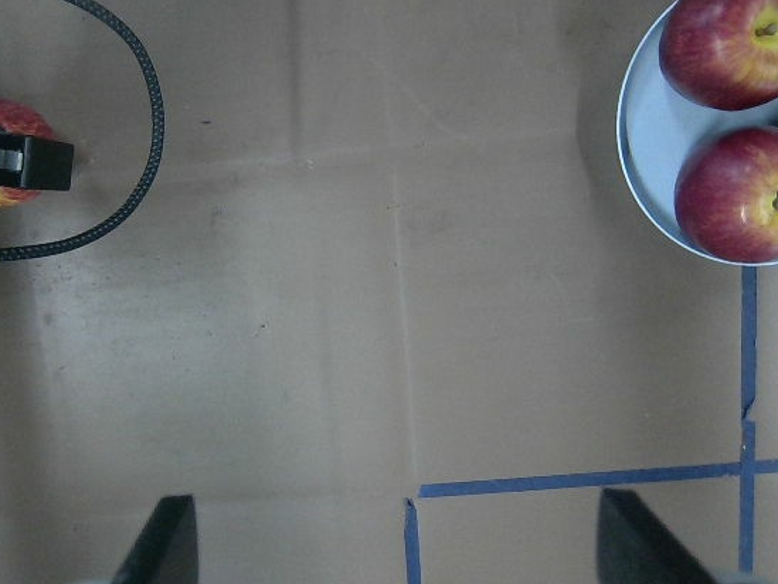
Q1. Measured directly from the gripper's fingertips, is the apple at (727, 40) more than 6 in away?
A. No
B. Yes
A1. B. Yes

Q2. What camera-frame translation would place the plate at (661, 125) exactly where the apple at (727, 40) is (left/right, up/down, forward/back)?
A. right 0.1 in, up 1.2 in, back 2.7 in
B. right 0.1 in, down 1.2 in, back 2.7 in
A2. A. right 0.1 in, up 1.2 in, back 2.7 in

